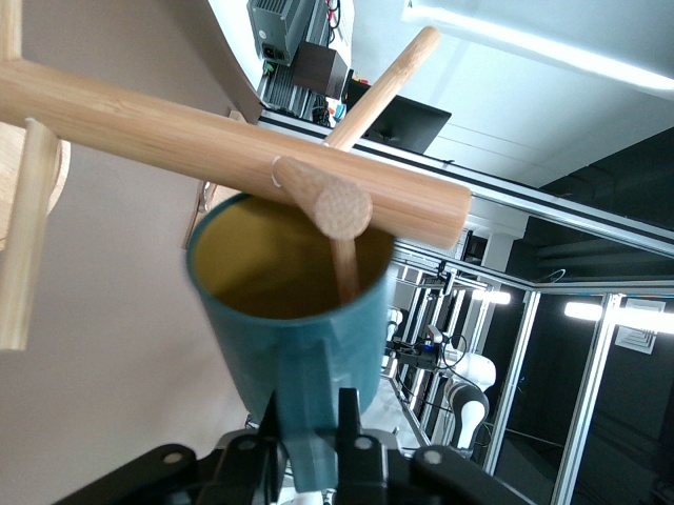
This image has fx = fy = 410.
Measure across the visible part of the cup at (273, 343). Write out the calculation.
True size ≈ 6.4 cm
Opposite edges: (215, 334), (380, 360)
Size in pixels = √((380 − 215)² + (360 − 334)²) = 167 px
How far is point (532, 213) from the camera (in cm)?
78.1
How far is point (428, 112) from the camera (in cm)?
121.9
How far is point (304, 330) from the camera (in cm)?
12.7
